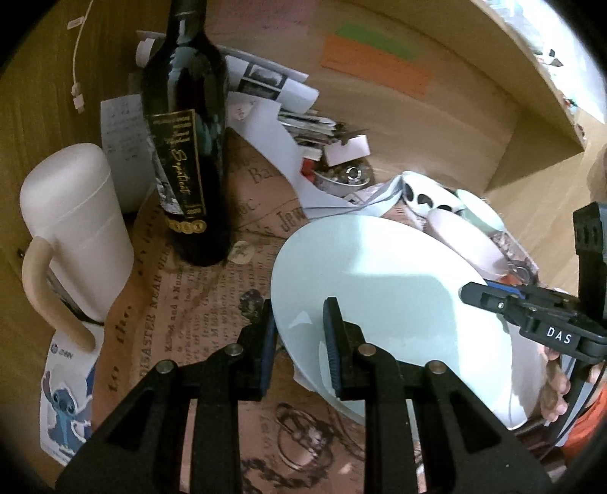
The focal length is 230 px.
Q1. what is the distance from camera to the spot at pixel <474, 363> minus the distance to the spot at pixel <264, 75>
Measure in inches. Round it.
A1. Approximately -3 in

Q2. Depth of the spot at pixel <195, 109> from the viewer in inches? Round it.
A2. Approximately 5 in

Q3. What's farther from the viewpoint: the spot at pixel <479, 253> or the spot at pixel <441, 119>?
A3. The spot at pixel <441, 119>

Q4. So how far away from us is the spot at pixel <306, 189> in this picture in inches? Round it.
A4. Approximately 12 in

